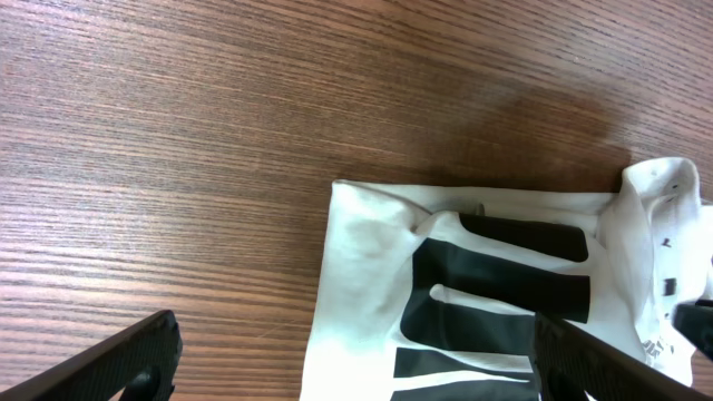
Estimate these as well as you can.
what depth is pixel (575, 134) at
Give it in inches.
7.6 in
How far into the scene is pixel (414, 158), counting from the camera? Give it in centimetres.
17.9 cm
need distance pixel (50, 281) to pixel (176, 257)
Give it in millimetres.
56 mm
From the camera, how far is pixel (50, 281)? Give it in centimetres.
16.6 cm
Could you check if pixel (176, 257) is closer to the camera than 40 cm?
yes
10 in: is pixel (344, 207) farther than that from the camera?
no
